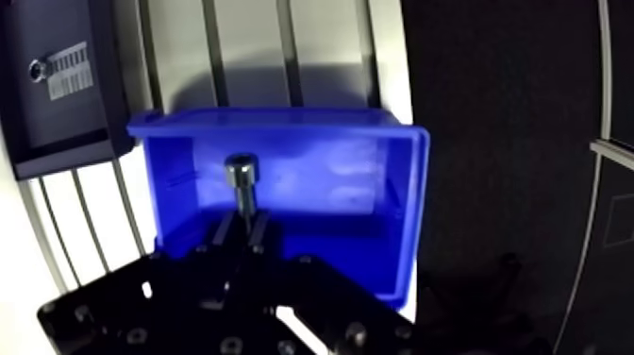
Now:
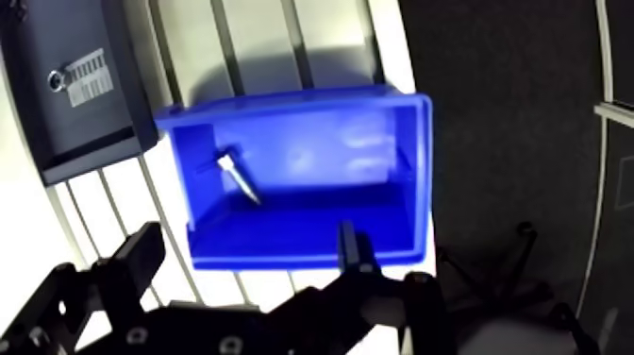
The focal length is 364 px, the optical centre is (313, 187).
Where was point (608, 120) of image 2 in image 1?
[603, 157]
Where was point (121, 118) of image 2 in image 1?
[97, 118]
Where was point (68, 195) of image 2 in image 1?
[41, 193]
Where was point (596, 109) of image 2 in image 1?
[592, 146]
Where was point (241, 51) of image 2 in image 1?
[228, 59]
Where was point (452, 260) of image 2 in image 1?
[433, 286]
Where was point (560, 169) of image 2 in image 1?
[550, 203]
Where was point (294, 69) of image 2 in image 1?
[284, 83]
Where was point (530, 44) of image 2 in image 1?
[532, 76]
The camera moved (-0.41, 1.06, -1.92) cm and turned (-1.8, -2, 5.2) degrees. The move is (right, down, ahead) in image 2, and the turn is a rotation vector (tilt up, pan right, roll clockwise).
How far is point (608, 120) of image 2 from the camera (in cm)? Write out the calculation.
Match in image 1: (603, 157)
Lens distortion: too large to triangulate
Depth by eye ≈ 107.7 cm
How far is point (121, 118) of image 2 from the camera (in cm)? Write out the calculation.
Match in image 1: (97, 118)
Lens distortion: too large to triangulate
Depth by eye ≈ 26.0 cm
